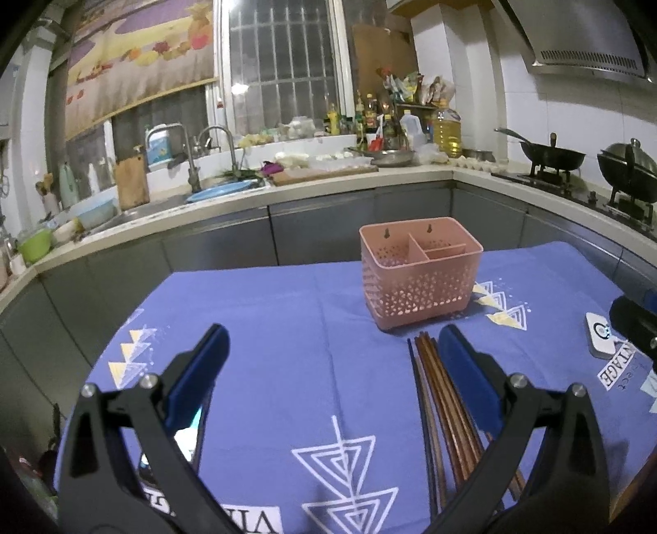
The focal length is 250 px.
So how far away from us is the surface at 209,159 in this picture (millimeters)? Answer in JSON.
=> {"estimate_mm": 1053}
Which of these is closer to the viewer: the surface at 371,132 or the surface at 312,405? Answer in JSON.
=> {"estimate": "surface at 312,405"}
From the camera, how far is the surface at 366,132 (millimeters)? Answer in JSON.
=> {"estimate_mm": 1243}
If I'm looking through this camera, how far away is the surface at 182,234 (millimeters)? Answer in JSON.
=> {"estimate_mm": 693}
Guess how far the surface at 336,371 is from the lens. Answer in millimeters. Answer in JSON.
=> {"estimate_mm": 279}
Work out how far the surface at 405,380 is from the camera's viewpoint. Answer in millimeters. Answer in JSON.
=> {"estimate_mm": 257}
Find the distance between the surface at 371,132 and the surface at 312,405. Answer in millimeters. Answer in JSON.
=> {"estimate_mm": 1360}
